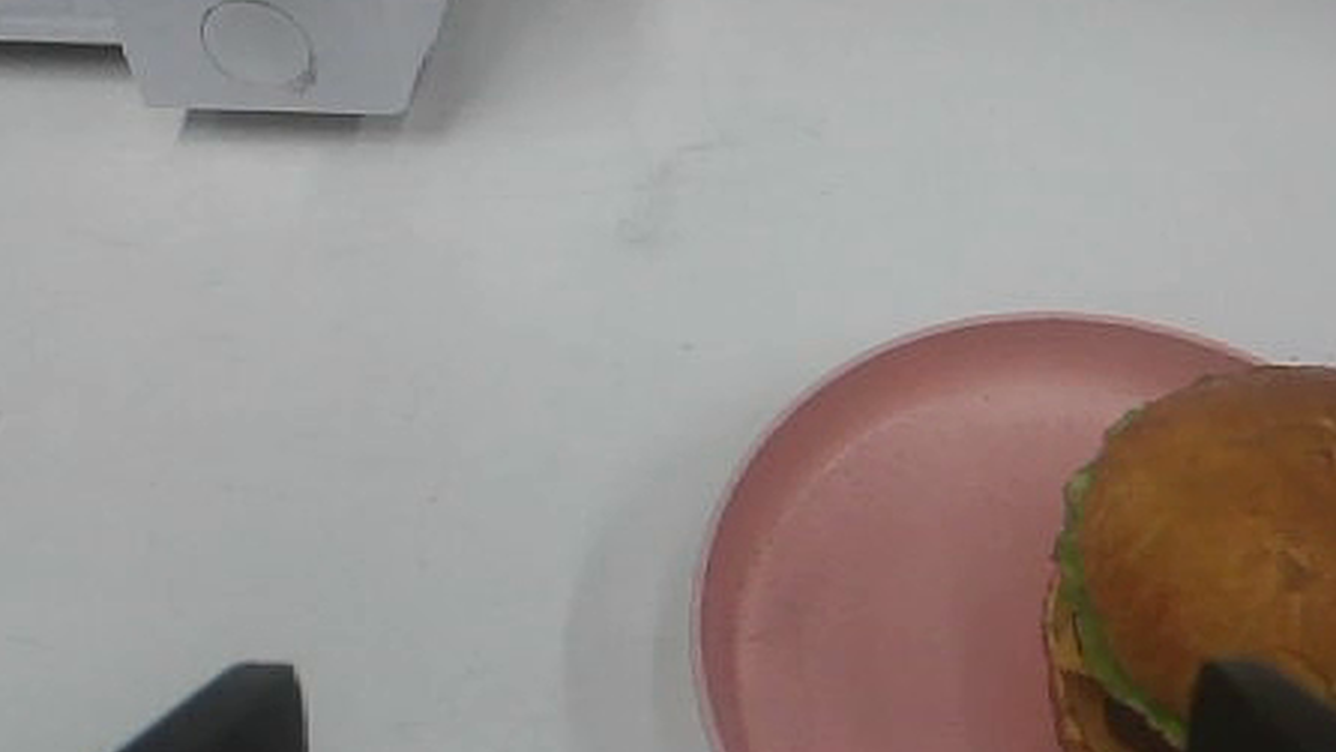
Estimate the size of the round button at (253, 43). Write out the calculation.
True span ≈ 3.4 cm
Edges: (205, 43), (310, 43)
Span in the image = 310 − 205 = 105 px
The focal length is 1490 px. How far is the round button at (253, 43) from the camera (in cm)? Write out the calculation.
Depth = focal length × true span ÷ span in the image = 1490 × 3.4 ÷ 105 = 48.2 cm
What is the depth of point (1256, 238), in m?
0.500
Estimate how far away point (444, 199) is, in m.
0.511
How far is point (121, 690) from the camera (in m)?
0.388
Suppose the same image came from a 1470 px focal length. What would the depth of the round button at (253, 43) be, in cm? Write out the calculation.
Depth = focal length × true span ÷ span in the image = 1470 × 3.4 ÷ 105 = 47.6 cm
